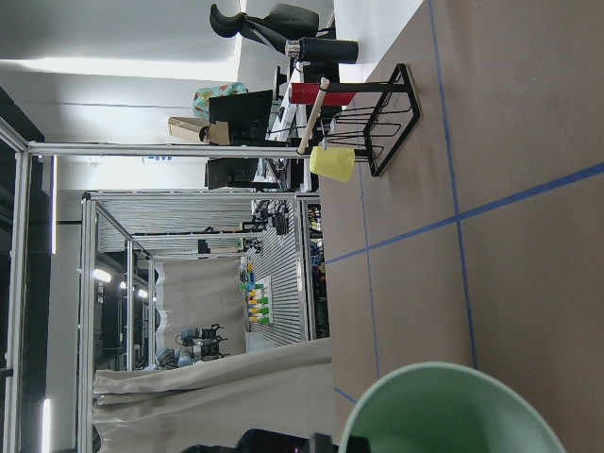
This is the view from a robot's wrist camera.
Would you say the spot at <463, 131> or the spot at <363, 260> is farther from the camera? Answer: The spot at <363, 260>.
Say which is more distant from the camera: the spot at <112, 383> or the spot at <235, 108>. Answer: The spot at <235, 108>.
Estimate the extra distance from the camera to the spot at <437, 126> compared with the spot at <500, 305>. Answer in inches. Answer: 5.7 inches.
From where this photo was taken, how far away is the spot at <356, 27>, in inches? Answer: 55.4 inches.
